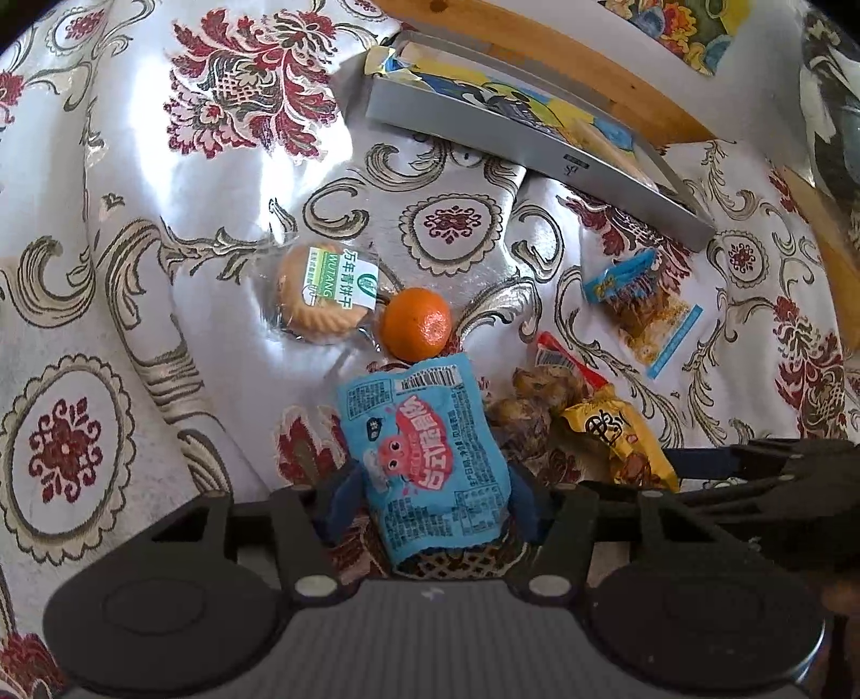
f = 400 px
<question>If you stuck a marker halfway between the blue snack packet seen at (437, 482) and the sausage packet seen at (652, 319), which side of the marker would the sausage packet seen at (652, 319) be on, right or left?
A) right
B) left</question>
<answer>A</answer>
<question>Suppose the sausage packet seen at (652, 319) was accidentally set down in the orange seen at (416, 319)'s spot. To return it, should it go left or right in this view?
A) left
B) right</question>
<answer>B</answer>
<question>Picture a shutter sliding up over the image from the bottom. Which gets covered first: the orange seen at (416, 319) or the blue snack packet seen at (437, 482)?
A) the blue snack packet
B) the orange</question>
<answer>A</answer>
<question>Treated as a south-up map, would the orange seen at (416, 319) lie to the south of the blue snack packet seen at (437, 482)?
A) no
B) yes</question>
<answer>B</answer>
<question>A laser rangefinder at the camera fires one pulse that strikes both the sausage packet seen at (652, 319) and the blue snack packet seen at (437, 482). Does the reflection off the sausage packet seen at (652, 319) come back later?
A) no
B) yes</question>
<answer>B</answer>
<question>When painting this scene from back to front, would the sausage packet seen at (652, 319) be painted before the blue snack packet seen at (437, 482)?
A) no
B) yes</question>
<answer>B</answer>
